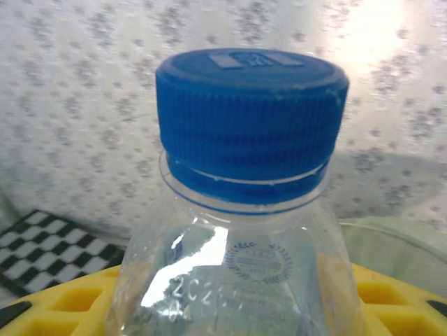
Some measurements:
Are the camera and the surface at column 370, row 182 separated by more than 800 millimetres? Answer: No.
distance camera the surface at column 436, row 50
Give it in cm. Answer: 31.4 centimetres.
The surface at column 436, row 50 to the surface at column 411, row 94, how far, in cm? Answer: 5.4 centimetres.
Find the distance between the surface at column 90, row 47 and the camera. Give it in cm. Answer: 43.2 centimetres.
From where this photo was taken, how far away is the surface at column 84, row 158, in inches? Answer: 23.2 inches.
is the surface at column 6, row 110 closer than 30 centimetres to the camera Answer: No.
